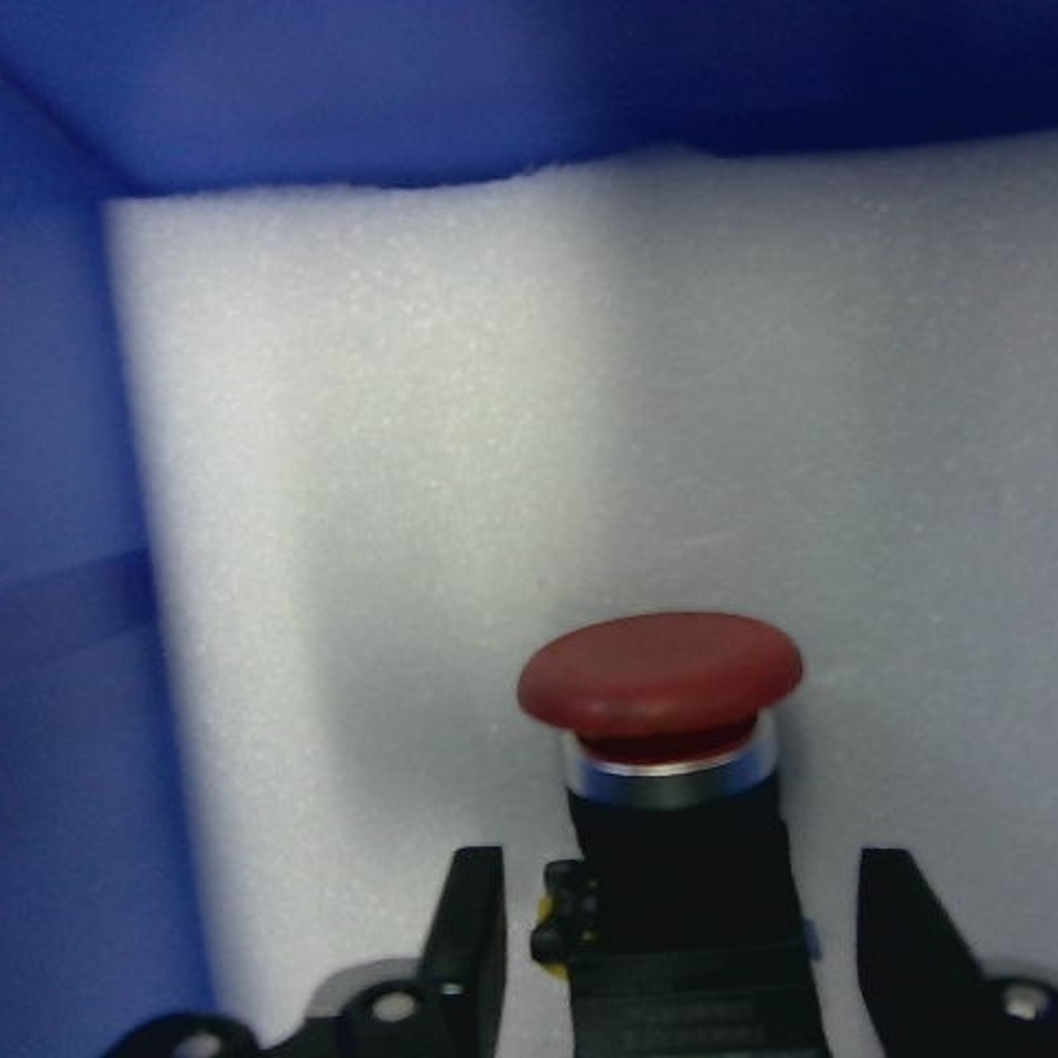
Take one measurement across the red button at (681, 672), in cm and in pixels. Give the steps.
Physical size ≈ 3.7 cm
Opposite edges: (518, 692), (800, 658)
Size in pixels = √((800 − 518)² + (692 − 658)²) = 284 px
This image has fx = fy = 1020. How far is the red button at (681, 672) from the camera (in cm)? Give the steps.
Depth = focal length × physical size ÷ size in pixels = 1020 × 3.7 ÷ 284 = 13.3 cm
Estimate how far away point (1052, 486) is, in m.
0.151
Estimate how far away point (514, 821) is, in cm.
16.2
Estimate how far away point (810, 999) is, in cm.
13.2
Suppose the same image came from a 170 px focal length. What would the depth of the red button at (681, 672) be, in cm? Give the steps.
Depth = focal length × physical size ÷ size in pixels = 170 × 3.7 ÷ 284 = 2.2 cm
